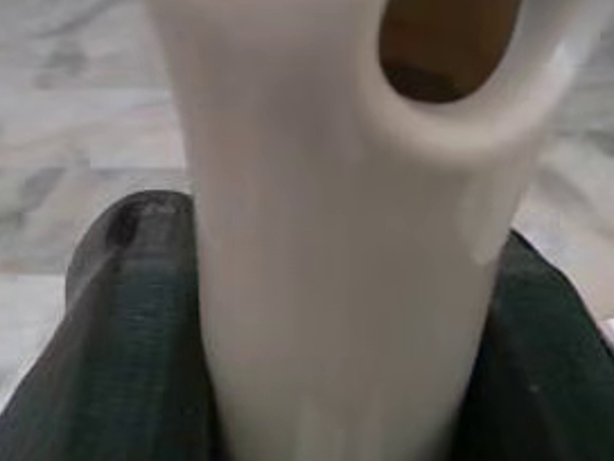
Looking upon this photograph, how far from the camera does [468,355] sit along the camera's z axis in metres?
0.068

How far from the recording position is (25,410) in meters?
0.083

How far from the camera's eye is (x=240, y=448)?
7.0cm

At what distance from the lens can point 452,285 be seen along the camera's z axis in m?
0.060

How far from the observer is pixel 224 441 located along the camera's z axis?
71mm

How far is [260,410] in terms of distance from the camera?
6.6 cm

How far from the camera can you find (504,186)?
2.31 inches

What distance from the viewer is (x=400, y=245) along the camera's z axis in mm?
56

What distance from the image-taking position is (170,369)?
6.8 centimetres
